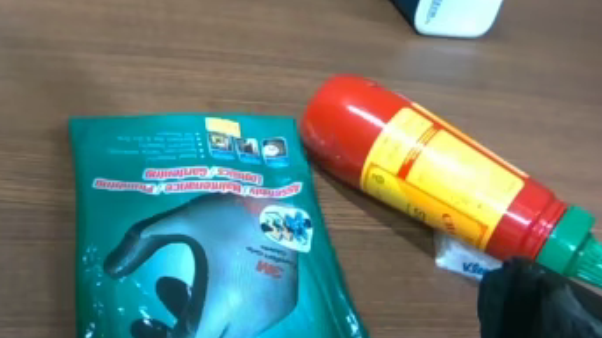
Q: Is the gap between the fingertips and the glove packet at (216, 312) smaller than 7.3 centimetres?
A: No
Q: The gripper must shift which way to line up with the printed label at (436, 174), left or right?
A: The printed label at (436, 174)? right.
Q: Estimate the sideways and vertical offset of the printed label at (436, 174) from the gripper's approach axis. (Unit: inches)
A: It's 4.3 inches right and 3.9 inches down.
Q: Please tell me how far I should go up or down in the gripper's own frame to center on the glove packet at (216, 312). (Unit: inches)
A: Shift 4.9 inches down.
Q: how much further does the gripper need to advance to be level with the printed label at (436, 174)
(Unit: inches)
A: 6.9 inches.
